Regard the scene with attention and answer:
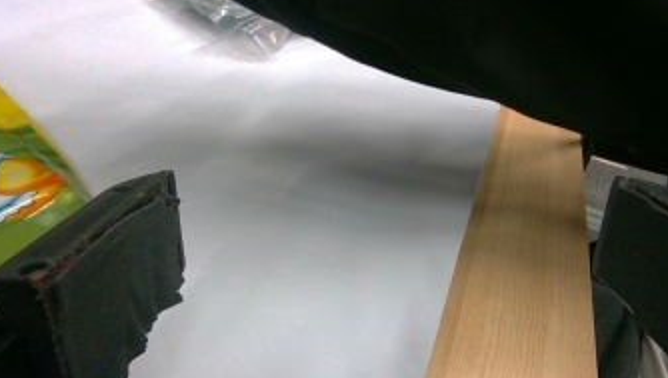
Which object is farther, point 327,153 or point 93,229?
point 327,153

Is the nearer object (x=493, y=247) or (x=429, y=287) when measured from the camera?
(x=429, y=287)

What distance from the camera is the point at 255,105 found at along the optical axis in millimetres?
311

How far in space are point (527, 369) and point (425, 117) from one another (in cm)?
19.2

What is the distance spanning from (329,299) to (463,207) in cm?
10.4

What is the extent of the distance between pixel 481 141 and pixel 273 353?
0.21m

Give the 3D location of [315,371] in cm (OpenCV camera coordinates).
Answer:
(-0.7, 6.8, 16.5)

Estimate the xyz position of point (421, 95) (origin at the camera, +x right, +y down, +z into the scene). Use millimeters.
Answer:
(72, -78, 355)

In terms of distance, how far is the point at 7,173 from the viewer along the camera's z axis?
0.20 m

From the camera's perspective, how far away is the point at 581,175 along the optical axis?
12.59 inches

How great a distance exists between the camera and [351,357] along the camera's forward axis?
0.561 ft

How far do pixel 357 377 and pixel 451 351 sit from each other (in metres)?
0.06

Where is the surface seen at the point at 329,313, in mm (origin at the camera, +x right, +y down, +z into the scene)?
(-2, 52, 185)

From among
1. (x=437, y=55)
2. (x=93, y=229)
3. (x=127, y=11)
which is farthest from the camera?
(x=127, y=11)

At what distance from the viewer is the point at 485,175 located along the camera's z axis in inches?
12.00

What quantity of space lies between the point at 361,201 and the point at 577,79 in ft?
0.40

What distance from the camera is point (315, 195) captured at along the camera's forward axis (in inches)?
9.56

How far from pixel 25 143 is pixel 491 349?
0.25 metres

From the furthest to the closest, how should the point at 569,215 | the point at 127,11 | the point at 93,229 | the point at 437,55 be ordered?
the point at 127,11, the point at 569,215, the point at 437,55, the point at 93,229

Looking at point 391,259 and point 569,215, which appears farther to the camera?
point 569,215

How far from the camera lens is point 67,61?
334mm

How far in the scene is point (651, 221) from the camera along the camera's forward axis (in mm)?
74

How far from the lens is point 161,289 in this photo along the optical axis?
0.08 m
